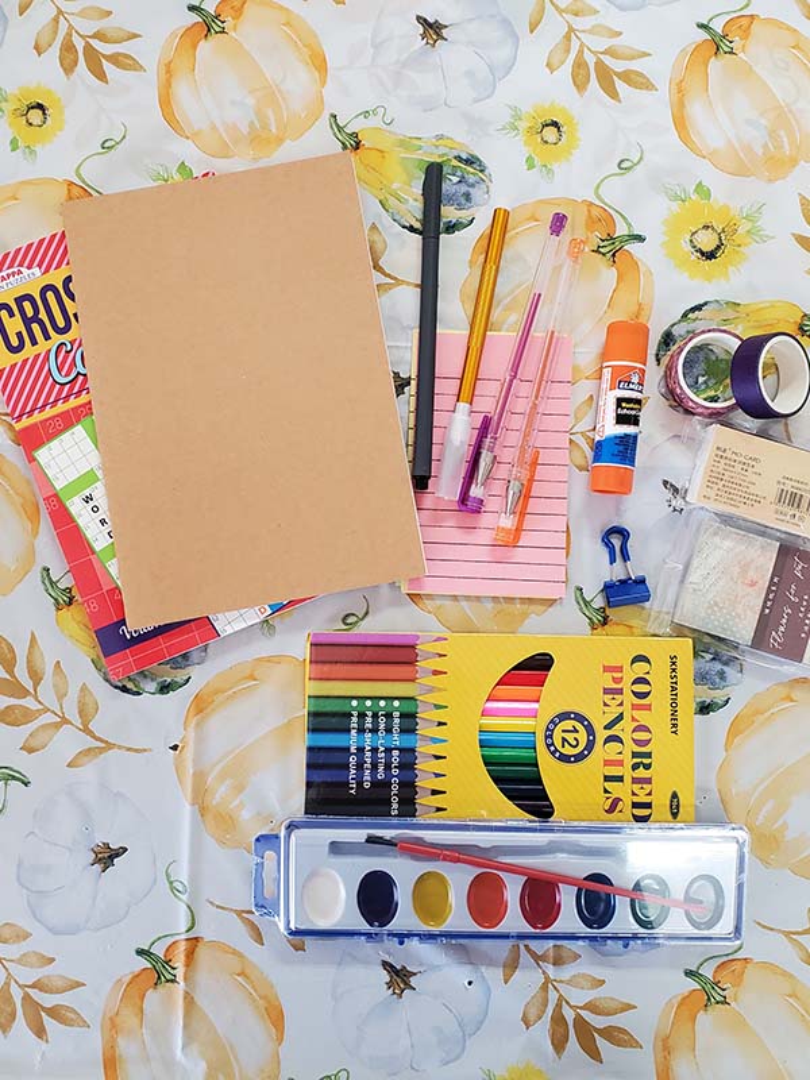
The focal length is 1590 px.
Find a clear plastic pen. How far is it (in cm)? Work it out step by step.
Location: (539, 398)
Edge pixels: (506, 542), (574, 239)
Apparent size = sqrt((574 - 506)^2 + (542 - 239)^2) = 311 px
True size: about 15.3 cm
Distance from the camera = focal length * true size / apparent size = 1590 * 15.3 / 311 = 78.2 cm
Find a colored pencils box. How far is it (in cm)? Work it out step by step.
Location: (498, 728)
Edge pixels: (307, 722), (690, 731)
Apparent size = sqrt((690 - 307)^2 + (731 - 722)^2) = 383 px
True size: about 18.5 cm
Distance from the camera = focal length * true size / apparent size = 1590 * 18.5 / 383 = 76.8 cm
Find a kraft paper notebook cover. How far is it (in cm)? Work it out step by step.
Location: (243, 389)
Edge pixels: (211, 178), (272, 591)
Apparent size = sqrt((272 - 211)^2 + (591 - 178)^2) = 417 px
True size: about 20.3 cm
Distance from the camera = focal length * true size / apparent size = 1590 * 20.3 / 417 = 77.4 cm
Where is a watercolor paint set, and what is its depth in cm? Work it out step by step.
Location: (501, 878)
Edge pixels: (254, 878), (744, 882)
Apparent size = sqrt((744 - 254)^2 + (882 - 878)^2) = 490 px
True size: about 22.9 cm
Distance from the camera = focal length * true size / apparent size = 1590 * 22.9 / 490 = 74.3 cm
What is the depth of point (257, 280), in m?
0.782
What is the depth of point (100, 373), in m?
0.778
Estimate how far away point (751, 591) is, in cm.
77.6
